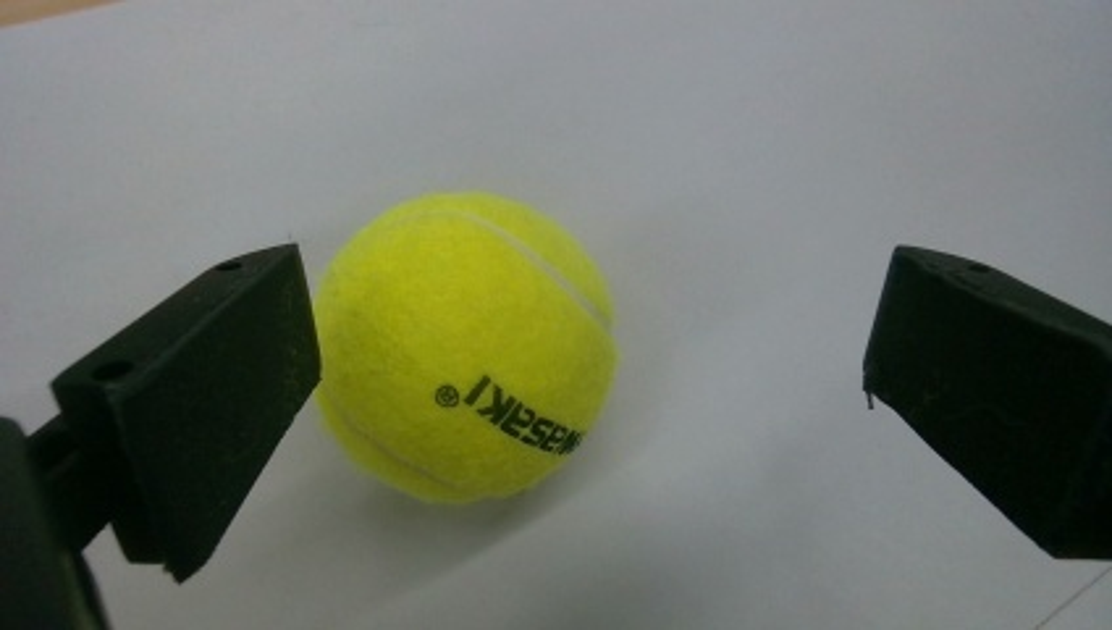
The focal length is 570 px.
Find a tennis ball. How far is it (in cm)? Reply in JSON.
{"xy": [460, 305], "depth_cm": 9.6}
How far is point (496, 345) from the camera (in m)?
0.097
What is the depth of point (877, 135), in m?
0.204
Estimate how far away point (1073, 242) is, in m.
0.198
